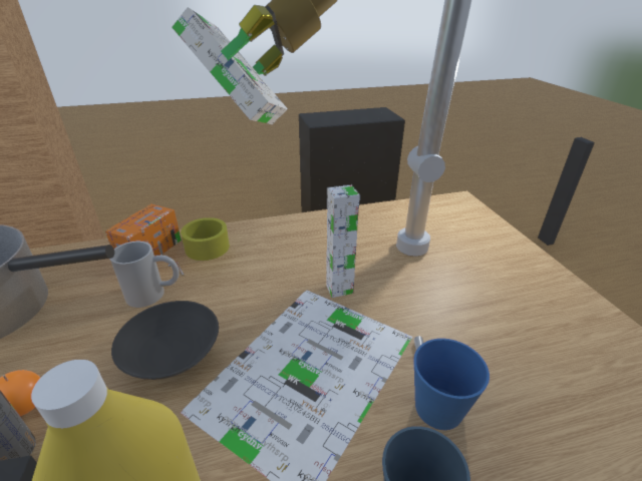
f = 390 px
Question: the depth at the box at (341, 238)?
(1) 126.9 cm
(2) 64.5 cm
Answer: (2)

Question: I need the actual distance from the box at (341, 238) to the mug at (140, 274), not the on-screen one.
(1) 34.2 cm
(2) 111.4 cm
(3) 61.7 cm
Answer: (1)

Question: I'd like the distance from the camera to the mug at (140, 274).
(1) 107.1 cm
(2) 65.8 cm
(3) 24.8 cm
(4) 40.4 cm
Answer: (2)

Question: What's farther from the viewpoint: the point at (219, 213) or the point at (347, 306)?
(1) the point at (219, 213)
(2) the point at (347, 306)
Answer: (1)

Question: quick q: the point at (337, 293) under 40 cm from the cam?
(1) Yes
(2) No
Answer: (2)

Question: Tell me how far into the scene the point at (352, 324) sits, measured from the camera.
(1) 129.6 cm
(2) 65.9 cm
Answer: (2)

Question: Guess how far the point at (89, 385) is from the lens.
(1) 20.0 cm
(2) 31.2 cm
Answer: (1)

